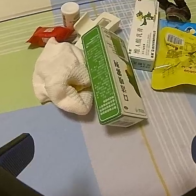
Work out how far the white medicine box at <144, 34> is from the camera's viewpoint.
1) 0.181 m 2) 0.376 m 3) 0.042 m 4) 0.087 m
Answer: 2
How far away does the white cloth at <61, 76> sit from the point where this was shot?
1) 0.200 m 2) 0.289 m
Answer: 2
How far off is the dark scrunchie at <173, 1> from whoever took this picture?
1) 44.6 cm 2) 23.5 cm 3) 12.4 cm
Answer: 1
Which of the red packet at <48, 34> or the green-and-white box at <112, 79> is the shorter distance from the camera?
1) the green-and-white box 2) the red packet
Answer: 1
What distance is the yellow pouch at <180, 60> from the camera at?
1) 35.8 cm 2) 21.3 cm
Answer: 1
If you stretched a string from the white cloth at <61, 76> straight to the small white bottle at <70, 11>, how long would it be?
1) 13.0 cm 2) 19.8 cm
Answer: 1
